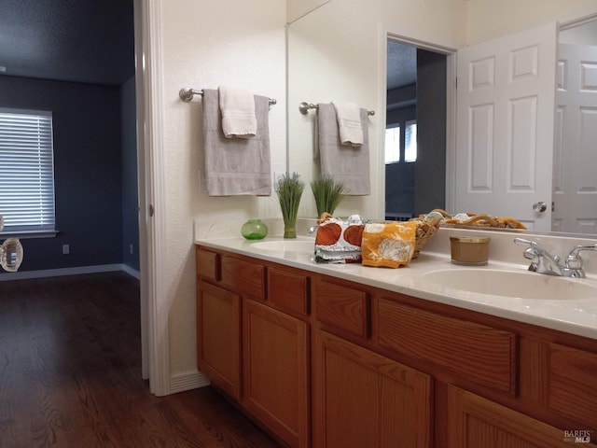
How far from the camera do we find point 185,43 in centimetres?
232

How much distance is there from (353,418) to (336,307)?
1.03 feet

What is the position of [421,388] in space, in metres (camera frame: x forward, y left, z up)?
(1.13, -0.29, -0.39)

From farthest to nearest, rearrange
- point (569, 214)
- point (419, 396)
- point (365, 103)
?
point (365, 103) → point (569, 214) → point (419, 396)

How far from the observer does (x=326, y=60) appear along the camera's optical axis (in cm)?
247

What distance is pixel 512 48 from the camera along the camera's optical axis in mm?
1503

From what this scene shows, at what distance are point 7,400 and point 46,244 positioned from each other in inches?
152

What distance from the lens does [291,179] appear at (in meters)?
2.53

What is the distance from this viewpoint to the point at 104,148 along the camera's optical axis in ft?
19.7

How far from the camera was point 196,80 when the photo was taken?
2348mm

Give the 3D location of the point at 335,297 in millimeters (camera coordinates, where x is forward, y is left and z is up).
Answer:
(1421, -109, -217)

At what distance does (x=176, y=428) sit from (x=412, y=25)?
75.4 inches

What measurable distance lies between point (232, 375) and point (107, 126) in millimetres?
4851

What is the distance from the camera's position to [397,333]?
1.20 meters

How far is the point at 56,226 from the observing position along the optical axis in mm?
5793

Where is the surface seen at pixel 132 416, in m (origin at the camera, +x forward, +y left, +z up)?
(2.12, 0.73, -0.85)

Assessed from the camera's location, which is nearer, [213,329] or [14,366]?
[213,329]

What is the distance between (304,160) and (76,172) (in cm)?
429

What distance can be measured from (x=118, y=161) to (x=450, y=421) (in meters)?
5.83

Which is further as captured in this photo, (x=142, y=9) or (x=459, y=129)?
(x=142, y=9)

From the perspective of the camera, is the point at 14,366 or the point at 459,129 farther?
the point at 14,366

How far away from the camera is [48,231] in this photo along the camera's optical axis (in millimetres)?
5695

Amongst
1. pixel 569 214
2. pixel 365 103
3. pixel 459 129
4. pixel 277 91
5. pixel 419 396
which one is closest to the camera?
pixel 419 396
